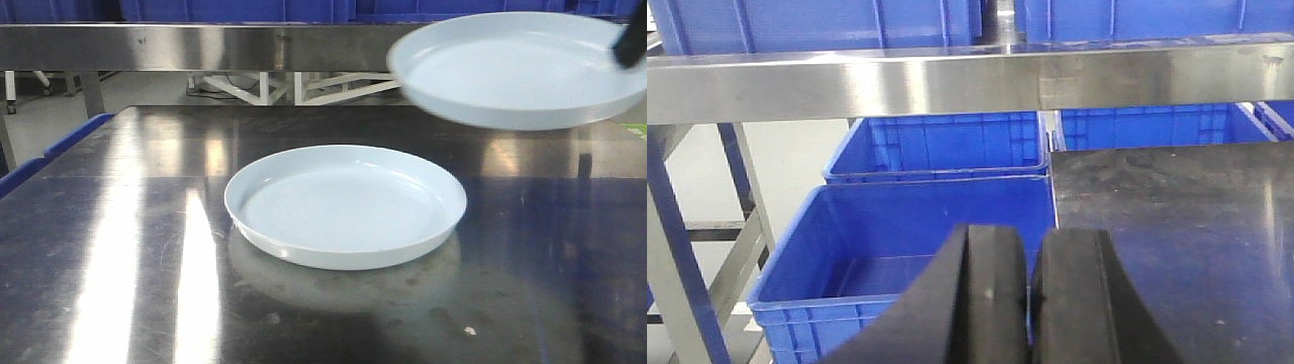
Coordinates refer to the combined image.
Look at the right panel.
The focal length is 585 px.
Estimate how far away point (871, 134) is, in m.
1.39
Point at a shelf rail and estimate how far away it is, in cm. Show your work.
Position in the image: (1003, 83)
Edges: (1025, 54), (1027, 111)
Size in pixels = √((1027 - 1025)² + (111 - 54)²) = 57 px
Physical size ≈ 5.8 cm
Distance = focal length · physical size / size in pixels = 585 · 5.8 / 57 = 59.5 cm
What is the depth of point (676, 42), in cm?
60.1
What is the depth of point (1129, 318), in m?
0.09
